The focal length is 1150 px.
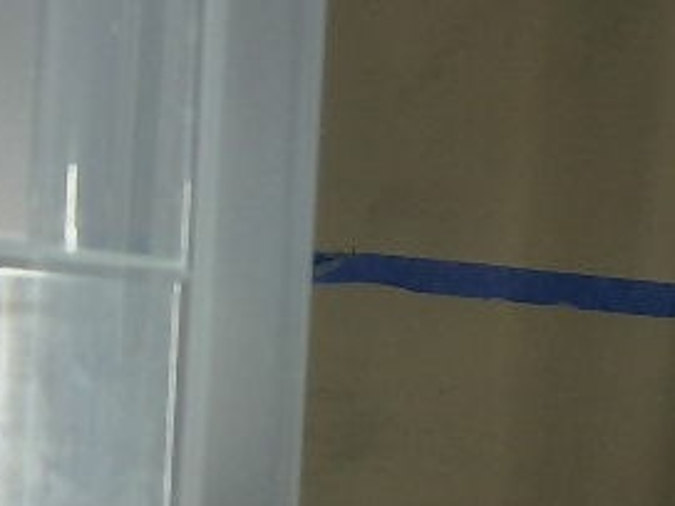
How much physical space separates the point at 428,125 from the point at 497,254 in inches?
1.63

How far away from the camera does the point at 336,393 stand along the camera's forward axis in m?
0.333

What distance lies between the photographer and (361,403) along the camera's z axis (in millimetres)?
333

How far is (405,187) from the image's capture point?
0.324 m

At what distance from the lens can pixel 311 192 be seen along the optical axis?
32.5 centimetres

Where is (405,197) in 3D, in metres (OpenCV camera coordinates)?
(0.019, -0.016, 0.324)

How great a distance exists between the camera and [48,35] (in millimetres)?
325

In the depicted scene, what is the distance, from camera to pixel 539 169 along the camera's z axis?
0.320m

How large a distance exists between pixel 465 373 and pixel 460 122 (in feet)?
0.234

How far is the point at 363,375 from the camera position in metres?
0.332

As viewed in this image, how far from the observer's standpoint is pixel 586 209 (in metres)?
0.320

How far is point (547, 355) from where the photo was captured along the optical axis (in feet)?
1.071

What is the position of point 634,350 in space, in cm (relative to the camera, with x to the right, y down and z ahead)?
(8.4, 2.8, 32.4)

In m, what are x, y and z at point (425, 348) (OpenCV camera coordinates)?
(0.025, 0.027, 0.329)

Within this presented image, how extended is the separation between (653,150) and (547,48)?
0.135ft
